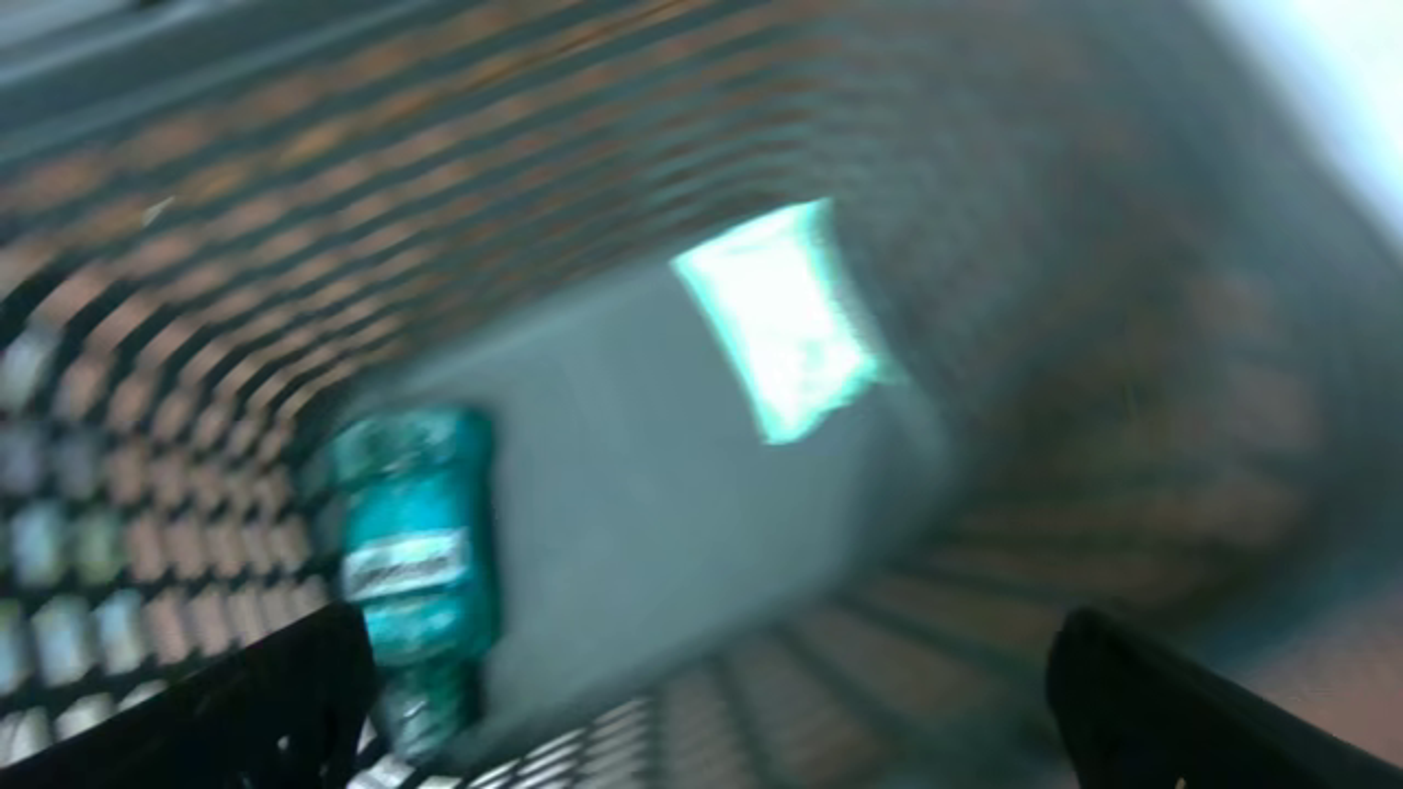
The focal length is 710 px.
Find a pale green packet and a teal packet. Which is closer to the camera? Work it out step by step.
Pale green packet: at (785, 318), depth ≈ 43.4 cm
Teal packet: at (413, 549), depth ≈ 36.2 cm
Depths: 36.2 < 43.4
Closer to the camera: teal packet
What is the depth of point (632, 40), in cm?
27.1
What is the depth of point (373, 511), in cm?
36.8
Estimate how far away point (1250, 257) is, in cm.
21.5
